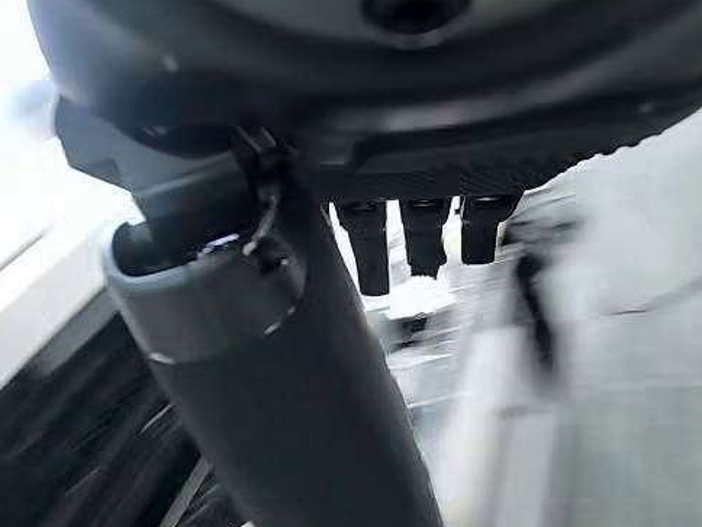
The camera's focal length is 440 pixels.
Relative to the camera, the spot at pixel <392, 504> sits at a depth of 8 cm.
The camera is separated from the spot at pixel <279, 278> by 6 cm.
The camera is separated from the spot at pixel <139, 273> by 6 cm.
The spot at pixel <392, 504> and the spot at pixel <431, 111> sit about 7 cm from each other.
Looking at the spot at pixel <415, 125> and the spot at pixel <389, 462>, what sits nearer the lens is the spot at pixel <415, 125>.
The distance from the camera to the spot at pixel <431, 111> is 5 cm.
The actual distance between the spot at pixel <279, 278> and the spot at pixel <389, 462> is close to 4 cm.
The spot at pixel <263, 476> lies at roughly 7 cm from the camera.
